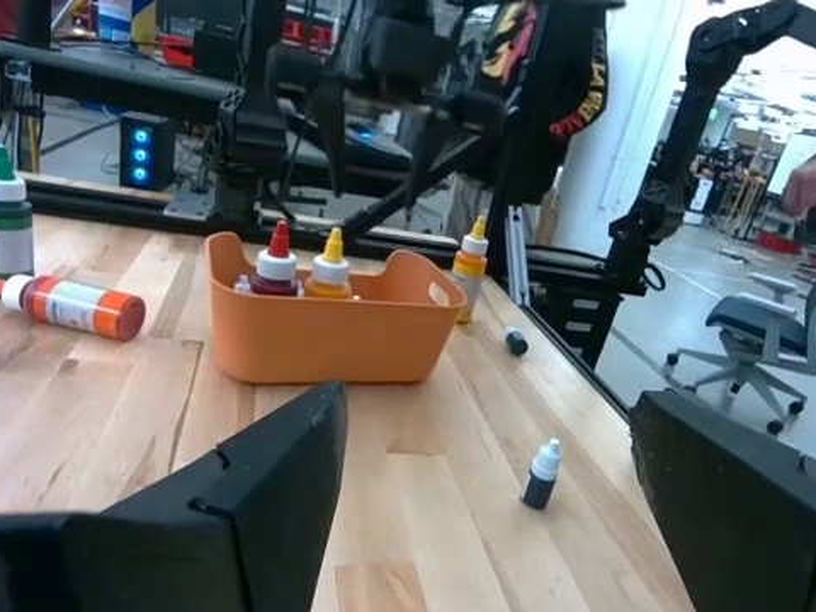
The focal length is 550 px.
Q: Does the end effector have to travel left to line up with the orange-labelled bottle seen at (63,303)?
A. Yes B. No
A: A. Yes
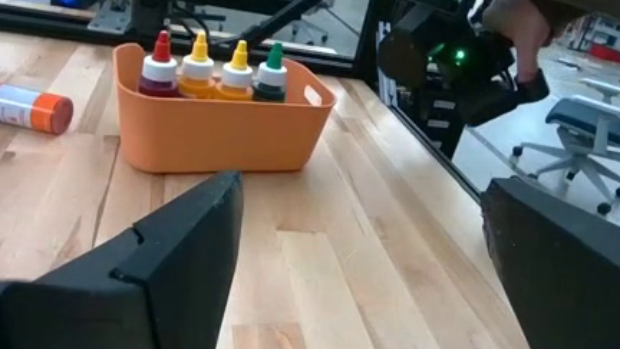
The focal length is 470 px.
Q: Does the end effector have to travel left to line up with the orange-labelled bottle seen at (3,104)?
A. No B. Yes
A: B. Yes
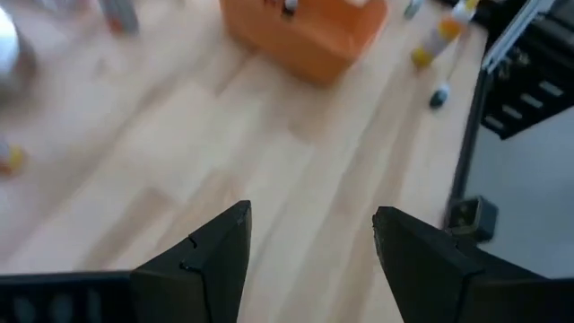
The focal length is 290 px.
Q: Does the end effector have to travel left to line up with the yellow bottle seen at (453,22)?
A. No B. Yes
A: A. No
